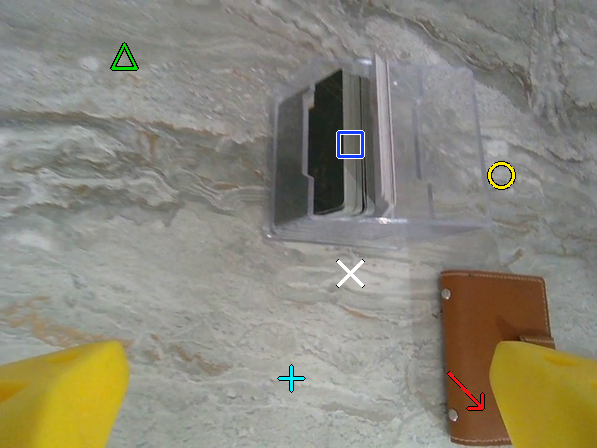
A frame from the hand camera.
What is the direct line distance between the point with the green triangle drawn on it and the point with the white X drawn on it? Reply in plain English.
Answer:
The Euclidean distance from the point with the green triangle drawn on it to the point with the white X drawn on it measures 205 millimeters.
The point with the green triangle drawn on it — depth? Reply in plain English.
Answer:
The z-distance from the camera to the point with the green triangle drawn on it is 237 millimeters.
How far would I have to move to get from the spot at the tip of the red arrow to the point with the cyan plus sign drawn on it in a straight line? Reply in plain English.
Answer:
From the spot at the tip of the red arrow to the point with the cyan plus sign drawn on it it is 118 millimeters.
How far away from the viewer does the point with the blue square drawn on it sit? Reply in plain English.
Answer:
In camera coordinates, the point with the blue square drawn on it has a depth of 198 millimeters.
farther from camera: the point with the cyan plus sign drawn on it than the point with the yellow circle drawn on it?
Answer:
No.
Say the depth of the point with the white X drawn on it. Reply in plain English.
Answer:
The depth of the point with the white X drawn on it is 239 millimeters.
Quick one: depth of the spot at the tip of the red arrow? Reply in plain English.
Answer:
From the lens, the spot at the tip of the red arrow is about 220 millimeters away.
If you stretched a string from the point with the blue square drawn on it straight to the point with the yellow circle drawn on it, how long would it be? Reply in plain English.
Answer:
Taking depth into account, the point with the blue square drawn on it and the point with the yellow circle drawn on it are 167 millimeters apart.
